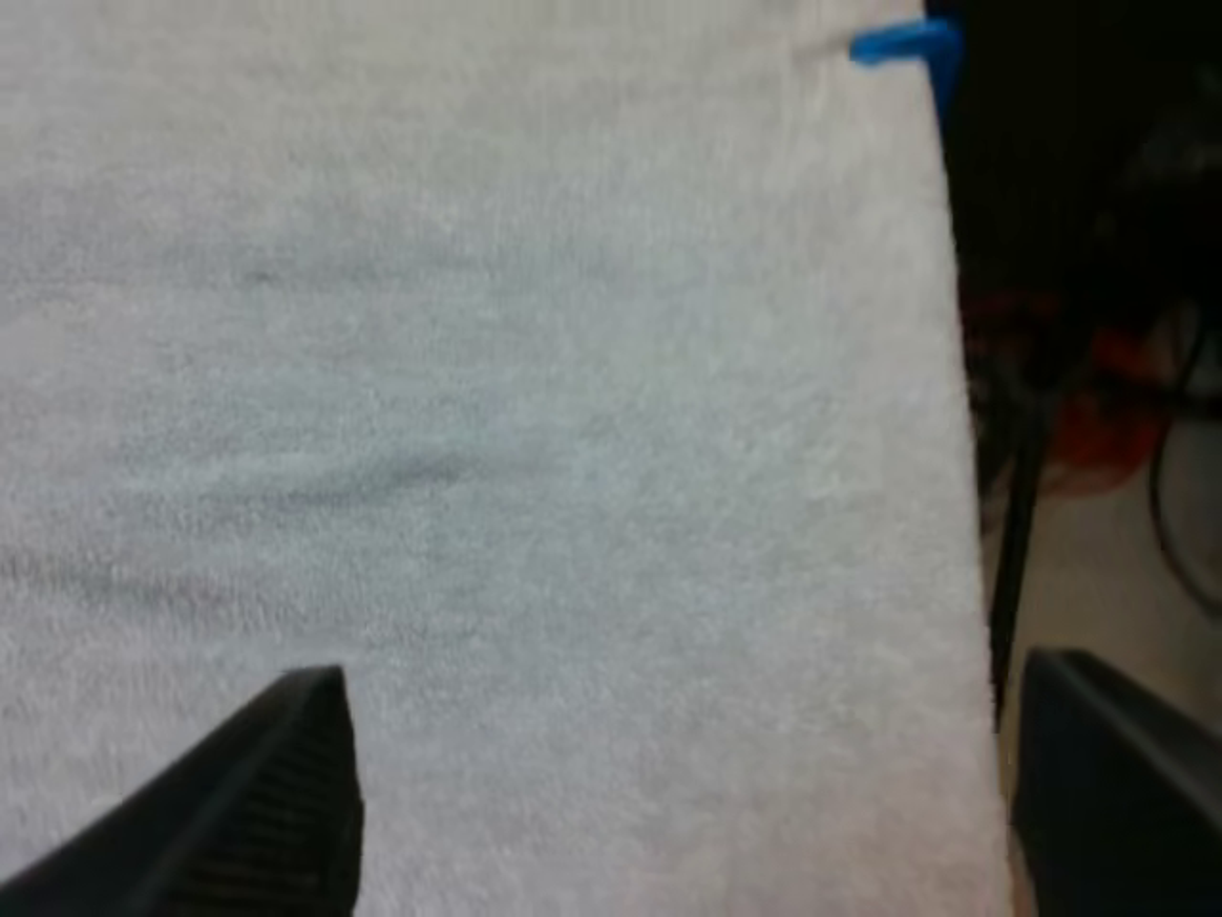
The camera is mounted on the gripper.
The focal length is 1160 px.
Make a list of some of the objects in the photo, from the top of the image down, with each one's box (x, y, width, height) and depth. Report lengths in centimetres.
1. grey cloth: [0, 0, 1008, 917]; 47.7 cm
2. blue clip: [850, 19, 114, 103]; 56.5 cm
3. red object: [1046, 331, 119, 164]; 119.4 cm

